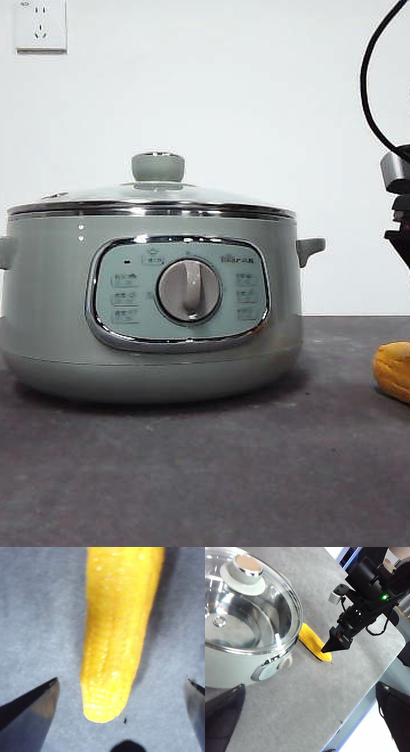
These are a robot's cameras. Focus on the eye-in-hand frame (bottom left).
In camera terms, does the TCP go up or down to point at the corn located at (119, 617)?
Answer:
up
